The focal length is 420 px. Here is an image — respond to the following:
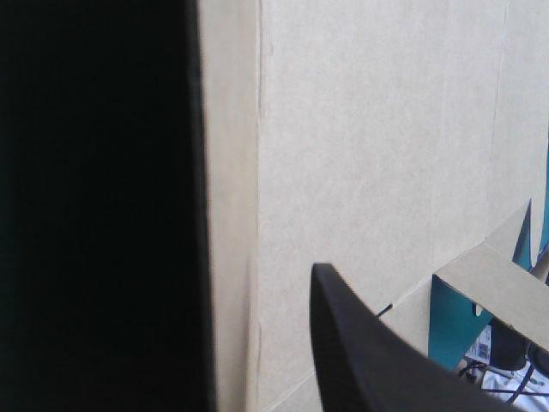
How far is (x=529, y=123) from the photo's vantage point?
1.487ft

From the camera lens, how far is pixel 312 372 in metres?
0.20

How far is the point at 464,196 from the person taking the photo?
32.8 centimetres

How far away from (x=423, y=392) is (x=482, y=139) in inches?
12.78

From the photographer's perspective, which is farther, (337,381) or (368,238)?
(368,238)

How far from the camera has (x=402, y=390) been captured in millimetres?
62

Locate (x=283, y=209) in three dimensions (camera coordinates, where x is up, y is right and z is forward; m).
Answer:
(-0.010, 0.005, 0.171)

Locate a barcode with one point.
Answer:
(481, 348)

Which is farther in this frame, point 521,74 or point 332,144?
point 521,74

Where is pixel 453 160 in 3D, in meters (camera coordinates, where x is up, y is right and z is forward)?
(0.017, 0.128, 0.301)

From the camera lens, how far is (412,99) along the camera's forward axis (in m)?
0.24

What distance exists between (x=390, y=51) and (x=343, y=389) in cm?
18.2

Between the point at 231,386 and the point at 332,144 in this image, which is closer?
the point at 231,386

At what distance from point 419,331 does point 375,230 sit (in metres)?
0.11

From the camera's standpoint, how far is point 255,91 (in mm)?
149

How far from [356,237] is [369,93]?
0.07 meters

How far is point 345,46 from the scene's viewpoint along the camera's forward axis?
186 millimetres

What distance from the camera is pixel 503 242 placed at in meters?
0.43
